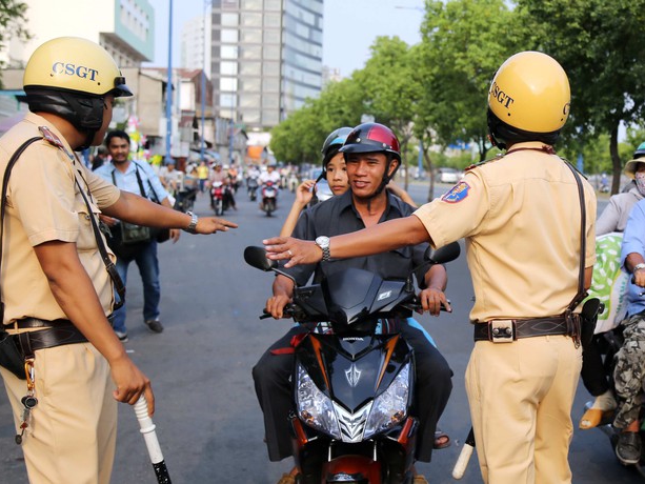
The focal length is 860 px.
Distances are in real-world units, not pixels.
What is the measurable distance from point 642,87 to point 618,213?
10.6 metres

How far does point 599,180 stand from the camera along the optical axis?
78959 mm

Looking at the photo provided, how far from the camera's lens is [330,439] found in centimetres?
319

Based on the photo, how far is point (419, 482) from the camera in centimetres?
391

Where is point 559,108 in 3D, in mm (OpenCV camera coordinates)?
(829, -466, 3022)

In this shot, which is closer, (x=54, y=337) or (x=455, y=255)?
(x=54, y=337)

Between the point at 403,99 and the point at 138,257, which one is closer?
the point at 138,257

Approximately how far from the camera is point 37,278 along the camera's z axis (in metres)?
2.76

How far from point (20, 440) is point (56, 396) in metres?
0.18

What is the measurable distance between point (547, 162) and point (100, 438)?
5.92 feet

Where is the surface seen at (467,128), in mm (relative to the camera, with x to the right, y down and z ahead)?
(5259, -4096, 31266)

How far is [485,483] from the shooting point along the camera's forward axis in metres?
3.18

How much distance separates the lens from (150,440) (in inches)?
111

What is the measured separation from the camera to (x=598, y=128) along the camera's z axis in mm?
17730

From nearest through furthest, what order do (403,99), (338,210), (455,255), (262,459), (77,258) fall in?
(77,258)
(455,255)
(338,210)
(262,459)
(403,99)

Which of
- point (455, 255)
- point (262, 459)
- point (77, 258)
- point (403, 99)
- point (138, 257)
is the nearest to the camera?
point (77, 258)

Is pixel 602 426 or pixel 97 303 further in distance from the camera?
pixel 602 426

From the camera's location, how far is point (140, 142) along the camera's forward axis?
28713mm

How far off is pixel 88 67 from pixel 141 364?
478 centimetres

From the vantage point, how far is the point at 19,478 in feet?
15.4

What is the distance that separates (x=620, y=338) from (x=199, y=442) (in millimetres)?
2581

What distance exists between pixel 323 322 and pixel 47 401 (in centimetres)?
127

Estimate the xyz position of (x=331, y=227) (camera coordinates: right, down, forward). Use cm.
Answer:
(5, -7, 421)
